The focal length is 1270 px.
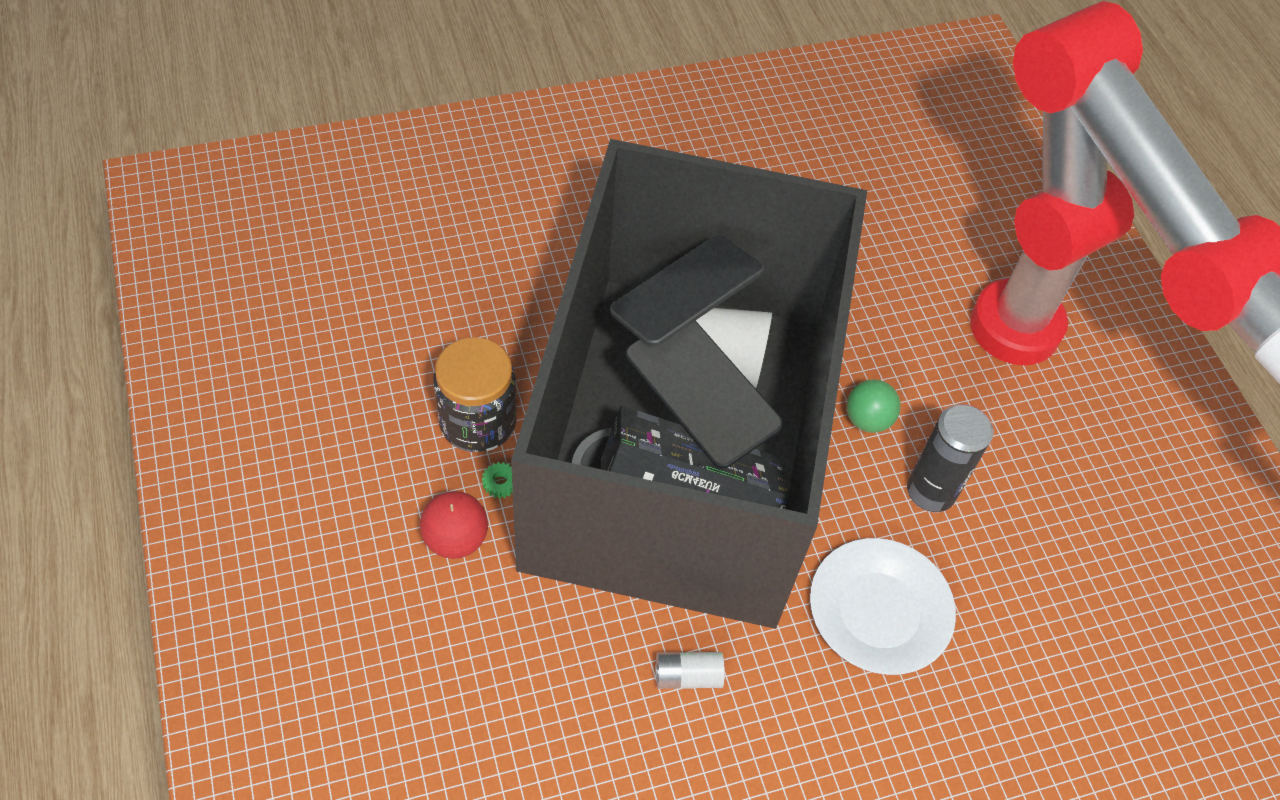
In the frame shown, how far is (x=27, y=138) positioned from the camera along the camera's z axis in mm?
2667

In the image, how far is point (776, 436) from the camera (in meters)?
1.347

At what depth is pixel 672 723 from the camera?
3.860 ft

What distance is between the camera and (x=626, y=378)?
4.510ft

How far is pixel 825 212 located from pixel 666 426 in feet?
0.895

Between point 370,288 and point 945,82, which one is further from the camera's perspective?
point 945,82

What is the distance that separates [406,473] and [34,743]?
1104mm

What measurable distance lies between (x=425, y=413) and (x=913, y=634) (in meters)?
0.546

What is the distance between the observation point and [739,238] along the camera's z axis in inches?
52.59

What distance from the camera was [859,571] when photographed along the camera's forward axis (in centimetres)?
126.6

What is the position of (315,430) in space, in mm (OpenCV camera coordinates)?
(-337, 32, 1319)

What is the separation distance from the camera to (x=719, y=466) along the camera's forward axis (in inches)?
45.84

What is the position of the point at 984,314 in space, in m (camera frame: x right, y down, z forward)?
(0.383, -0.095, 1.413)

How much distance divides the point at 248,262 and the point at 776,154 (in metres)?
0.642

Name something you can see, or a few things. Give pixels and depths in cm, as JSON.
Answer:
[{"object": "ball", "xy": [873, 406], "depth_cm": 131.8}, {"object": "jar", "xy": [475, 394], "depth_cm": 123.3}]

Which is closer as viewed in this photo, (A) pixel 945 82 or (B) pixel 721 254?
(B) pixel 721 254

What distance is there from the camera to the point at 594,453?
129.6 cm

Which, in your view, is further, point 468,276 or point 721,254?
point 468,276
